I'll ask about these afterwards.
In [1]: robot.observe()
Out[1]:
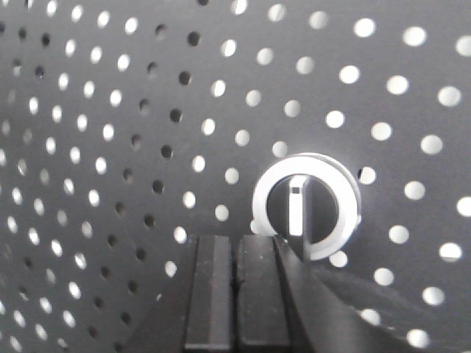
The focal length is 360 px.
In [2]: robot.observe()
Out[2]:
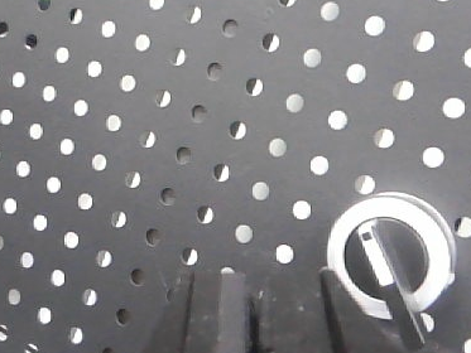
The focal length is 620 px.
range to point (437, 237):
19.4 centimeters
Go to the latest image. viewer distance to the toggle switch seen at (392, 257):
19.5 centimeters
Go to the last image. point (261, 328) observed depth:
10.0 centimeters
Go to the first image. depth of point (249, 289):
8.8 centimeters
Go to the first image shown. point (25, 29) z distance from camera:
19.5 centimeters
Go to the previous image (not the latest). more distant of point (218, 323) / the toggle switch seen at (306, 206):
The toggle switch seen at (306, 206)
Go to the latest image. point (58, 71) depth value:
25.4 centimeters
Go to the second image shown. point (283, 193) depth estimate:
21.9 centimeters
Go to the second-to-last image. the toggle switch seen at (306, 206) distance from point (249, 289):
4.8 centimeters
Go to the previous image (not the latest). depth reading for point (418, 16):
13.0 centimeters
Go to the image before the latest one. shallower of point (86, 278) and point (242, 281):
Point (242, 281)
